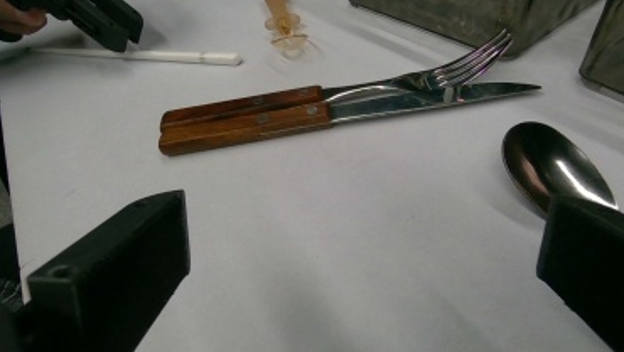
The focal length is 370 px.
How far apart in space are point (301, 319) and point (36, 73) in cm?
34.6

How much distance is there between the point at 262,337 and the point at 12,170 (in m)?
0.21

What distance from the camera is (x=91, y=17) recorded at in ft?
0.92

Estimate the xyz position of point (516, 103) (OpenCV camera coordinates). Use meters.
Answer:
(0.104, -0.037, 0.181)

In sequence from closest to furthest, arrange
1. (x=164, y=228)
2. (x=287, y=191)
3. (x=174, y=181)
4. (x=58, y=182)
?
(x=164, y=228) → (x=287, y=191) → (x=174, y=181) → (x=58, y=182)

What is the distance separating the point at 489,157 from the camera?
0.16 metres

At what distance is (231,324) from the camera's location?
13.8 cm

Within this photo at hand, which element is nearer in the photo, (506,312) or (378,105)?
(506,312)

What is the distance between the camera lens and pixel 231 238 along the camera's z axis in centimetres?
16.4

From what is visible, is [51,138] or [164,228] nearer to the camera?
[164,228]

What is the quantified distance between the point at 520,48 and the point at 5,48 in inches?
19.08

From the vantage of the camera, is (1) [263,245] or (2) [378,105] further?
(2) [378,105]

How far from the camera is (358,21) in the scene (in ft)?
0.89

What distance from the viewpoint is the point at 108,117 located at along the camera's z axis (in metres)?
0.26

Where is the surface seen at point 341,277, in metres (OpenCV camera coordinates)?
(0.011, 0.039, 0.141)

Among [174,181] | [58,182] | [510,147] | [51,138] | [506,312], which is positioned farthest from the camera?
[51,138]

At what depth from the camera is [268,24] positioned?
290 mm

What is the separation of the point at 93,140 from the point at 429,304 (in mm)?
225

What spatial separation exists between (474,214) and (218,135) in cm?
13.5

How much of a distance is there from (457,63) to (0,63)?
1.401 ft

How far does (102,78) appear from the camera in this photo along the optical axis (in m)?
0.30

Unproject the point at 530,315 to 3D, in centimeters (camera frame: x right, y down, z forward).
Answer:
(7.1, 4.6, 11.6)

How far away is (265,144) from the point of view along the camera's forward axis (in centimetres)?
20.2
